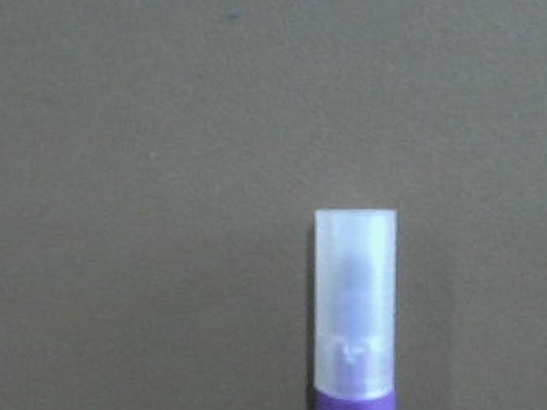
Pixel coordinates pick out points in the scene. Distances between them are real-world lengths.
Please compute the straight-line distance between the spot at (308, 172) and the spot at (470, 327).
4.6 cm.
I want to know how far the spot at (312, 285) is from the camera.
14.7 cm.
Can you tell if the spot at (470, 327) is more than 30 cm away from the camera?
No.
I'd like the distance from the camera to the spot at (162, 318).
15.0 cm.
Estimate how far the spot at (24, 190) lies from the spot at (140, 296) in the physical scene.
3.2 cm.
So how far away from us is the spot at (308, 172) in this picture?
14.8 cm.
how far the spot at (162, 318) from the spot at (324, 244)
4.0 cm.
